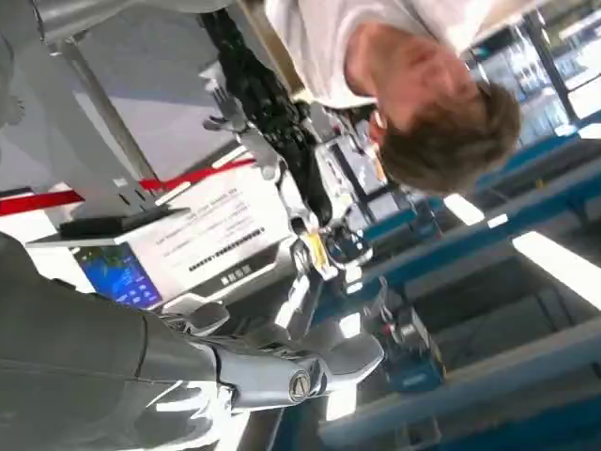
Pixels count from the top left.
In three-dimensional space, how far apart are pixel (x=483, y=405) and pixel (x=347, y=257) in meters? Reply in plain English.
Pixel (x=483, y=405) and pixel (x=347, y=257) are 1.10 meters apart.
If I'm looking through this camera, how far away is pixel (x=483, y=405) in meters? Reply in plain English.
The camera is separated from pixel (x=483, y=405) by 2.25 meters.
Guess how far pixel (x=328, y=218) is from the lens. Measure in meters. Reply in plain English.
In this image, the depth of pixel (x=328, y=218) is roughly 1.95 meters.
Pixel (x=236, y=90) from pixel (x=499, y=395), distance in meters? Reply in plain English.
The distance separating pixel (x=236, y=90) and pixel (x=499, y=395) is roughly 2.10 meters.
